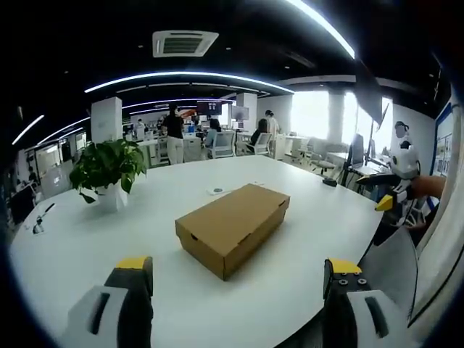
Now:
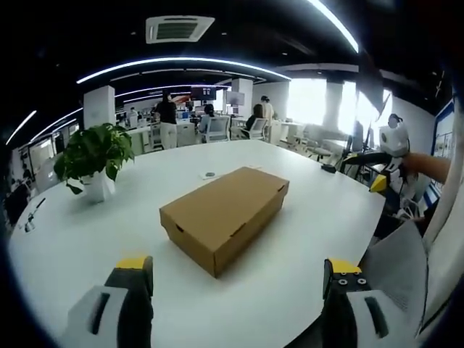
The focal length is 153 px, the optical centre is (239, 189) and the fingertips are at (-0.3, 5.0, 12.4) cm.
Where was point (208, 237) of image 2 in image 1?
[219, 244]
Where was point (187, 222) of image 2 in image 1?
[200, 232]
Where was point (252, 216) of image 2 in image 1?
[256, 227]
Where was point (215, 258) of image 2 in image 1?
[225, 262]
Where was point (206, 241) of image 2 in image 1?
[217, 247]
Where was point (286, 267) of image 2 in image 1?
[288, 273]
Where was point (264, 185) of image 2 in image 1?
[266, 201]
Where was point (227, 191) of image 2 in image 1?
[233, 205]
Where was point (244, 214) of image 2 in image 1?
[249, 226]
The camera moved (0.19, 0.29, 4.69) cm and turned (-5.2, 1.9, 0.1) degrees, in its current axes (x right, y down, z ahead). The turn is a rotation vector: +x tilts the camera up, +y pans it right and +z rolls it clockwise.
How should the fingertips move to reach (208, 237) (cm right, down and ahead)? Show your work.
In image 1: (219, 244)
Lens distortion: small
With the camera's turn undone = (219, 244) rotated by (5.2, -1.9, -0.1) degrees = (215, 229)
Disparity in y = 229 − 237 = -8 px, too small to triangulate
Depth by eye ≈ 22.4 cm
Right of the camera ≈ -4.7 cm
Down from the camera ≈ 7.5 cm
From the fingertips = (right, down, depth) − fingertips = (-4.7, 7.5, 22.4) − (-0.3, 5.0, 12.4) = (-4.4, 2.5, 10.0) cm
Would the fingertips close on that exact spot? no
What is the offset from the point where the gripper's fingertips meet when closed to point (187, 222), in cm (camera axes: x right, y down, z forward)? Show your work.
In image 1: (200, 232)
Lens distortion: small
With the camera's turn undone = (200, 232) rotated by (5.2, -1.9, -0.1) degrees = (195, 218)
Disparity in x = 195 − 187 = 8 px, too small to triangulate
Depth by eye ≈ 24.9 cm
Right of the camera ≈ -9.0 cm
Down from the camera ≈ 5.8 cm
From the fingertips = (right, down, depth) − fingertips = (-9.0, 5.8, 24.9) − (-0.3, 5.0, 12.4) = (-8.7, 0.8, 12.5) cm
Would the fingertips close on that exact spot? no
